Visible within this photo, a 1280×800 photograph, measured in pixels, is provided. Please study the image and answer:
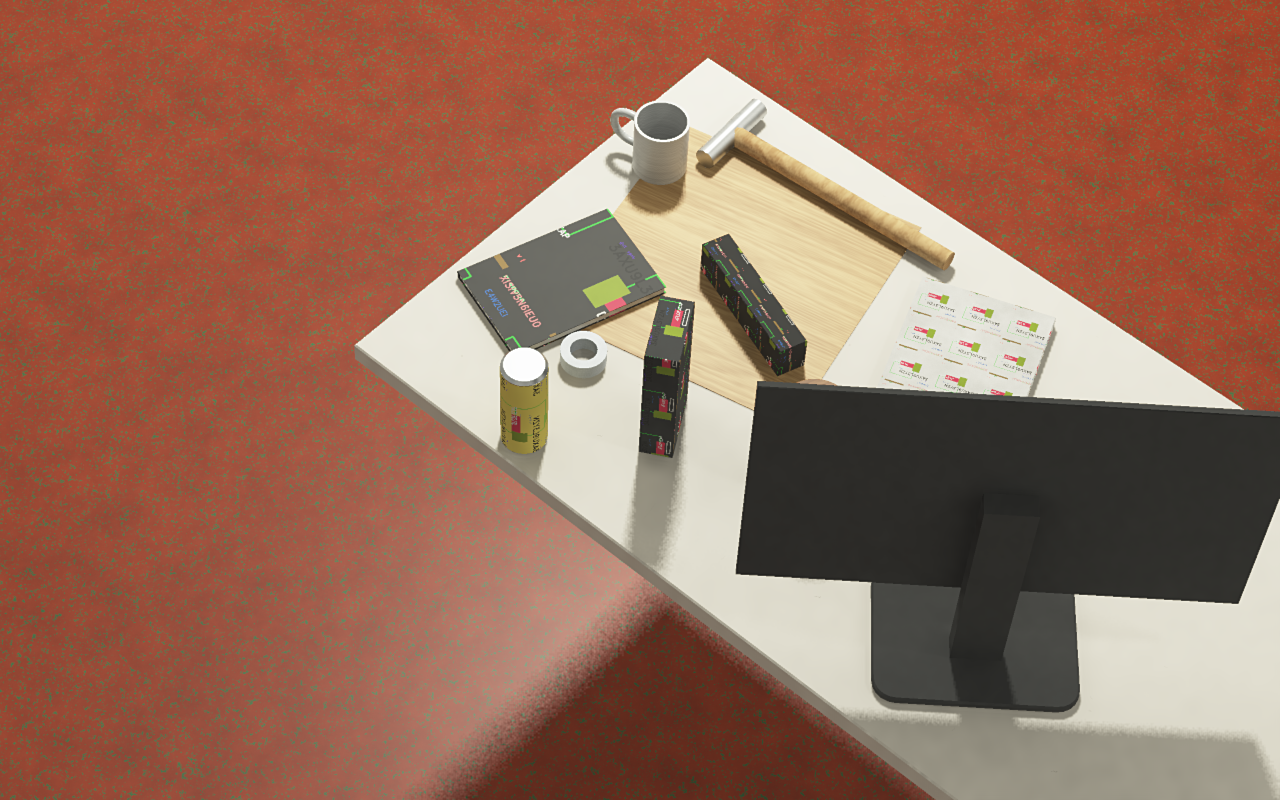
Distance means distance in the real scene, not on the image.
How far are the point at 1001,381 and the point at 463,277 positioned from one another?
63.3cm

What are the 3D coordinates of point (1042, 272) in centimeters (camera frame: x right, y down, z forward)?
(61.3, -19.4, 413.8)

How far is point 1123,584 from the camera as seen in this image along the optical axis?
9.188ft

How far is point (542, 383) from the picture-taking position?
293.8 centimetres

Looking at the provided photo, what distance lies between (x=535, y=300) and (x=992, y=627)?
0.681 meters

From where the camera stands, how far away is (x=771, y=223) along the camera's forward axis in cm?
324.6

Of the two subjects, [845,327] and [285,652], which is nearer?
[845,327]

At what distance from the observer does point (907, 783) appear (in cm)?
360.2

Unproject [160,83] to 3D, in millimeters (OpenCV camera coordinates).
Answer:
(-760, -502, 4308)

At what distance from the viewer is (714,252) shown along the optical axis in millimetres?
3156

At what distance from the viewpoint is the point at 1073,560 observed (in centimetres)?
277.0

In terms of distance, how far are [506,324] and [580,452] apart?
19.1 cm

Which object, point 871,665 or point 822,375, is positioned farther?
point 822,375

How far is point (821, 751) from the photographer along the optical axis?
3.626 m

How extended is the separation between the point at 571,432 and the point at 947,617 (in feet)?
1.551

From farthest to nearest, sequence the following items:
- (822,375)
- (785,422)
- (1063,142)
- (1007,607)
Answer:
1. (1063,142)
2. (822,375)
3. (1007,607)
4. (785,422)

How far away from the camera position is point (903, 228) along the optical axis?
3.215 m
